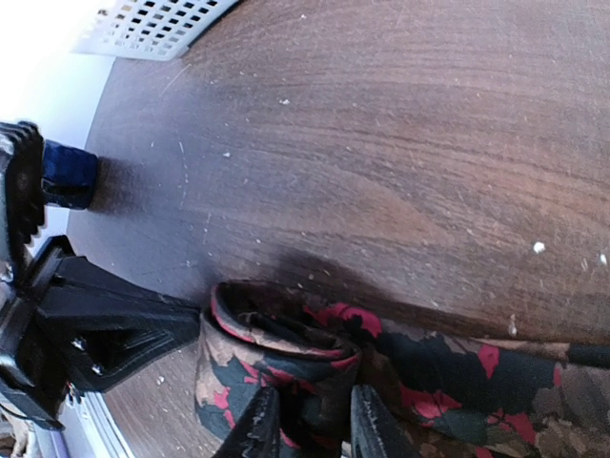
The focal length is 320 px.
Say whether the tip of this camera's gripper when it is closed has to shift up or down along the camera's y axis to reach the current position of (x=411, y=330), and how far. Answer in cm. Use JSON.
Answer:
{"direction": "up", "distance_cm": 2.2}

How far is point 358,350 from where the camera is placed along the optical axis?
0.316 feet

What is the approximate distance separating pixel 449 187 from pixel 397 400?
7.3cm

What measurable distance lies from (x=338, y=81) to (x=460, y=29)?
0.059 metres

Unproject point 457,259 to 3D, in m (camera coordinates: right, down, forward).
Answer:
(0.047, 0.010, 0.096)

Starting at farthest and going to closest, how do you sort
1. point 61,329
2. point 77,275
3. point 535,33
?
point 77,275 → point 61,329 → point 535,33

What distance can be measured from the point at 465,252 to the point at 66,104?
0.656m

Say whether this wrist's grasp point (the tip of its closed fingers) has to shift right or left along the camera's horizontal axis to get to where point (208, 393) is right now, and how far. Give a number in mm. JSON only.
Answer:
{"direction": "left", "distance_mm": 38}

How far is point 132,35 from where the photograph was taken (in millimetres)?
199

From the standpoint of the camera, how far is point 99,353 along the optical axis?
0.430 ft

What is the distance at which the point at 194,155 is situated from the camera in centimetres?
20.4

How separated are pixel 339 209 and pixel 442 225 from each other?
0.137 feet

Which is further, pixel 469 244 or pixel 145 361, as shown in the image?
pixel 145 361

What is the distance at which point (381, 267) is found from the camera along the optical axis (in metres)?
0.112

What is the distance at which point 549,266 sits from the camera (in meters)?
0.077

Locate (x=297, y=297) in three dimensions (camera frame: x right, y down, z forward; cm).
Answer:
(-0.5, 2.9, 13.0)

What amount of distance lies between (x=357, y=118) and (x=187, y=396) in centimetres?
18.7

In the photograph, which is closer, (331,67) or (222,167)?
(331,67)

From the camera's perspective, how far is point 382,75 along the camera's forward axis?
0.402 ft

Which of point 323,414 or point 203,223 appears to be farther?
point 203,223

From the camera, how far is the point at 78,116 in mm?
473

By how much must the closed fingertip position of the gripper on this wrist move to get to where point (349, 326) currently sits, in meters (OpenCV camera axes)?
(0.013, -0.019, 0.019)

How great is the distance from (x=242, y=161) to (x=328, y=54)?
7.2 centimetres

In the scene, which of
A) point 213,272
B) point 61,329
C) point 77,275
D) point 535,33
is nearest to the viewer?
point 535,33

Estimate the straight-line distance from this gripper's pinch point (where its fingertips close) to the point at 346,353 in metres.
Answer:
0.019

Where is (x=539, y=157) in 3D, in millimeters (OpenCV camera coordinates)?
(72, -22, 82)

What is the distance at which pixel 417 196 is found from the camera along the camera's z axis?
0.353 ft
